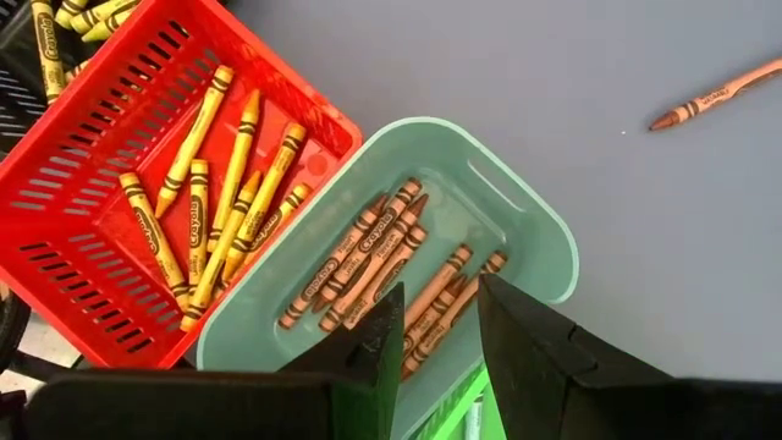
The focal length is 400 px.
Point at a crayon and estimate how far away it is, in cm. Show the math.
Position in the image: (224, 75)
Endpoints: (157, 217), (227, 67)
Size in the image = sqrt((227 - 157)^2 + (217 - 67)^2) = 166 px
True size ≈ 9.0 cm
Depth = focal length * true size / size in the image = 400 * 9.0 / 166 = 21.7 cm
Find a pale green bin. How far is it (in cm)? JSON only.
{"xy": [486, 212], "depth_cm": 21.2}
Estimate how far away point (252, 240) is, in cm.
21.0
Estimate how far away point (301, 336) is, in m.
0.217
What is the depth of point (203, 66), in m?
0.208
